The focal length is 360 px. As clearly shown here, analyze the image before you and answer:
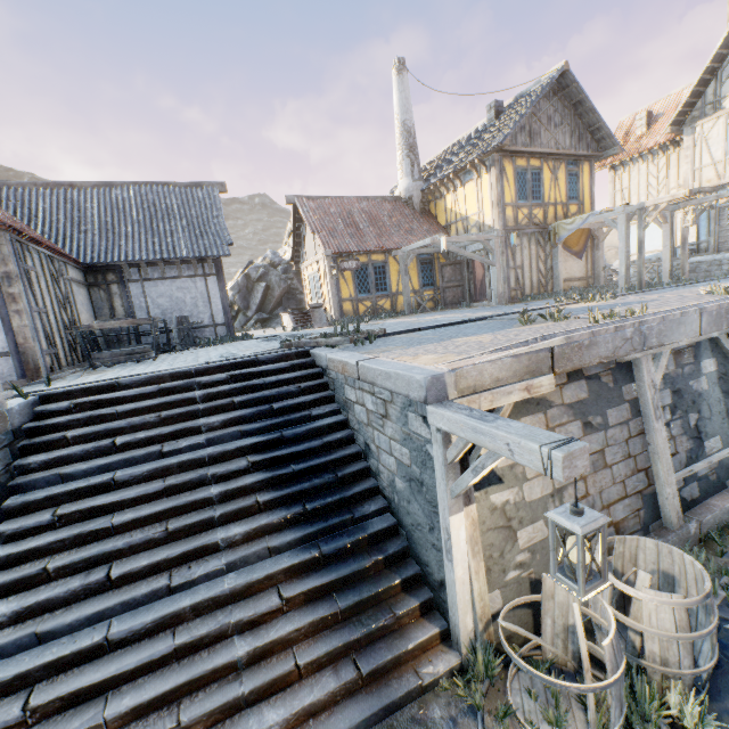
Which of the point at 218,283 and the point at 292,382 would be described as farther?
the point at 218,283

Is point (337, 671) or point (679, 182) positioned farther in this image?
point (679, 182)

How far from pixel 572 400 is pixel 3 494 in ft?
23.8

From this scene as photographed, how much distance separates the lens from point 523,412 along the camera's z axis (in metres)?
4.42

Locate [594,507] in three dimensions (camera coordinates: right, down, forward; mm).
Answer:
(2998, 1867, 4762)

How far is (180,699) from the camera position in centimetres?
350

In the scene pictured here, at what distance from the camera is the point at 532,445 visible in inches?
97.3

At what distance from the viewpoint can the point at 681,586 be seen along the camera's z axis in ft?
12.8

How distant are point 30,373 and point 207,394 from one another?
4084 mm

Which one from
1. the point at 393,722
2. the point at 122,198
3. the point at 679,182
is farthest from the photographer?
the point at 679,182

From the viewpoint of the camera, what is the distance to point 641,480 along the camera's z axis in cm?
516

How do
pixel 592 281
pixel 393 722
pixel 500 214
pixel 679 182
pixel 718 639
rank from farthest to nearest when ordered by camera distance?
pixel 679 182, pixel 592 281, pixel 500 214, pixel 718 639, pixel 393 722

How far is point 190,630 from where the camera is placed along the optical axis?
383cm

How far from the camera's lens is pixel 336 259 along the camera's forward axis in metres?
15.3

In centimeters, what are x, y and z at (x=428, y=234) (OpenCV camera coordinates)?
(304, -616, 1722)

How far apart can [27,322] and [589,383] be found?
9.86 metres

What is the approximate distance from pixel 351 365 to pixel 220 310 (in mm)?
9731

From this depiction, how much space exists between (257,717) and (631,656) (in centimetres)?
360

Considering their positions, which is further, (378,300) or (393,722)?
(378,300)

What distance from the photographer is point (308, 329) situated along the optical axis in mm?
14844

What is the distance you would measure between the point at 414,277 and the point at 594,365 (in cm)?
1262

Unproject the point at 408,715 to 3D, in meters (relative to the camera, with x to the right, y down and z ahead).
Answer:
(0.44, 3.49, 3.62)

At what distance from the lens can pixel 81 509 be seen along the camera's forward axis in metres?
4.51
